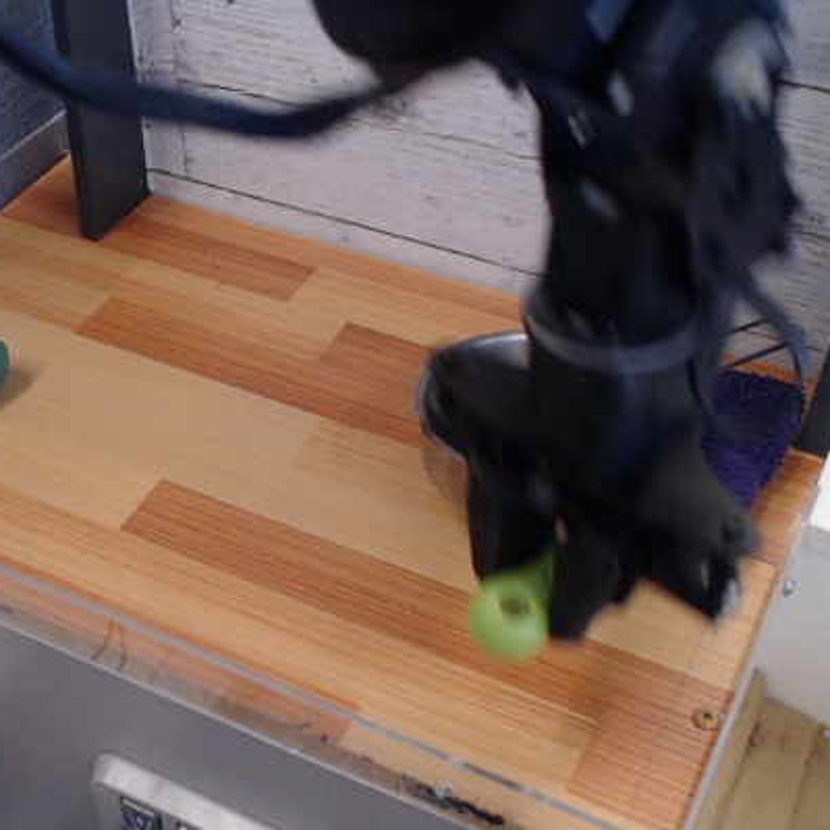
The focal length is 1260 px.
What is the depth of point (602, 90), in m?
0.21
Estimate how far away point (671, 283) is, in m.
0.27
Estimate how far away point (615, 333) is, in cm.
28.0
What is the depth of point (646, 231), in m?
0.26
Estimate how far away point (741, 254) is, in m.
0.27
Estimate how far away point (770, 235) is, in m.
0.28
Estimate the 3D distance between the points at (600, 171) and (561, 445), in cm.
7.3
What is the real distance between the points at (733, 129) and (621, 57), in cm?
3.8
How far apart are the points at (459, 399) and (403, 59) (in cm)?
17.7
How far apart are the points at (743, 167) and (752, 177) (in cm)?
0.3
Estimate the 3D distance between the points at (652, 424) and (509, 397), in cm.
4.1
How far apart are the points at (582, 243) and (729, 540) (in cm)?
8.2
